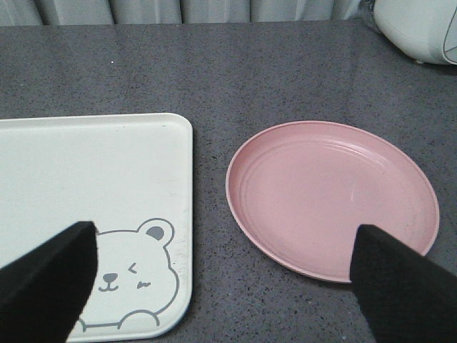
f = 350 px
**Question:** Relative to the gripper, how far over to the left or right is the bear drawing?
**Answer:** left by 3.0 inches

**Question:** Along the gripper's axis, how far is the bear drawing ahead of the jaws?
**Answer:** about 5.6 inches

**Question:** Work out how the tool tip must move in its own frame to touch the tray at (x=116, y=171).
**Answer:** left by 4.7 inches, down by 3.2 inches and forward by 10.2 inches

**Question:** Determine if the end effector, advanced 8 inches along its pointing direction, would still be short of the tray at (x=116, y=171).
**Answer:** yes

